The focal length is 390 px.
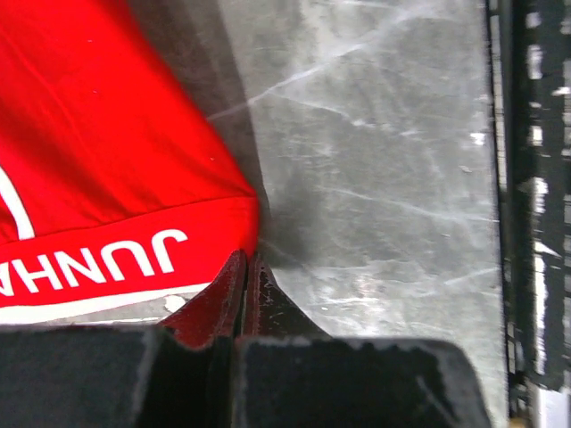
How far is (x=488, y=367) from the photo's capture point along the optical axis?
0.151 m

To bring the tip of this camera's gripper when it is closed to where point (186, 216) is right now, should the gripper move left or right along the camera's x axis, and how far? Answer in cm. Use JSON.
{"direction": "left", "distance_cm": 2.6}

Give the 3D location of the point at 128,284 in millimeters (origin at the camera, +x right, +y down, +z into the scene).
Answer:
(-70, 32, 169)

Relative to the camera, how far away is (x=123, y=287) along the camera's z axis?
17.1cm

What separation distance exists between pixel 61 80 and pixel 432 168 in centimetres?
13.7

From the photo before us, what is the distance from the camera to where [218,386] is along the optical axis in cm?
5.0

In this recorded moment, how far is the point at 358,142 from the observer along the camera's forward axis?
0.432ft

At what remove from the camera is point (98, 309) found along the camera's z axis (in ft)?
0.588

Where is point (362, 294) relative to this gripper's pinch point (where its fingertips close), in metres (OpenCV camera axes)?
(0.043, 0.013, 0.002)

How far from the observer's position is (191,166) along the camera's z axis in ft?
0.471

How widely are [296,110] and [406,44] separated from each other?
0.129 ft

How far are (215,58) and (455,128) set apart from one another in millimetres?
83

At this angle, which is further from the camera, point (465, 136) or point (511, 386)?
point (511, 386)

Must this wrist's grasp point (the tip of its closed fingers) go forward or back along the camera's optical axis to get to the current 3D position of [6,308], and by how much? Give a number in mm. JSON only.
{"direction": "forward", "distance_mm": 40}

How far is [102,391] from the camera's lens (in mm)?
30

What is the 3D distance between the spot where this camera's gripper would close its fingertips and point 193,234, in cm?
2.7

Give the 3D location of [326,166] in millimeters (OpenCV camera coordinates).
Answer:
(14, -17, 137)

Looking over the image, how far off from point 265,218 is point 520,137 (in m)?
0.088

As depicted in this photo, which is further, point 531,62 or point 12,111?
point 12,111

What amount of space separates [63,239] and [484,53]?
17.4 cm

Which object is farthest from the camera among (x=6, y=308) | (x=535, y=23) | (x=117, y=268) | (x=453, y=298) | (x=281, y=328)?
(x=6, y=308)

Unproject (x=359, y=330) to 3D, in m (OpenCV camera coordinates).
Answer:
(0.030, 0.047, 0.157)

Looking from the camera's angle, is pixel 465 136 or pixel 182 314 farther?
pixel 465 136

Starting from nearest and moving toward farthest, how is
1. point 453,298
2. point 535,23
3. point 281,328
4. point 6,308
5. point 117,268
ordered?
point 281,328 < point 535,23 < point 453,298 < point 117,268 < point 6,308

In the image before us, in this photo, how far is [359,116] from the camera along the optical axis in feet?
0.423

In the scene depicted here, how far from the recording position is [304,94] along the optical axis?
130 mm
